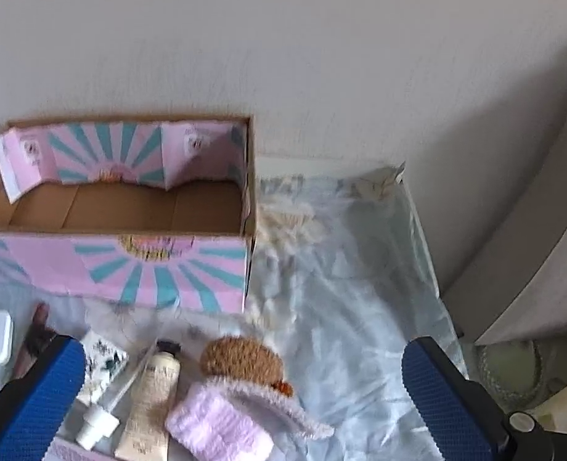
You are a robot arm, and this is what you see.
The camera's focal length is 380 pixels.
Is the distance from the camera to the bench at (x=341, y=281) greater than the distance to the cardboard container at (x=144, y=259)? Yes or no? Yes.
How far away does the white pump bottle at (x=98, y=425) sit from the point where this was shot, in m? Around 0.240 m.
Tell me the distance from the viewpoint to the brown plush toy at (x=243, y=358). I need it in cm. Around 26.8 cm.
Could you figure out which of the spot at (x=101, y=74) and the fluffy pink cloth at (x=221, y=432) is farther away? The spot at (x=101, y=74).
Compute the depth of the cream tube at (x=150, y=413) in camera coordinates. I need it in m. Around 0.256 m.
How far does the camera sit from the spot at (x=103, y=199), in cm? Around 41.1 cm.
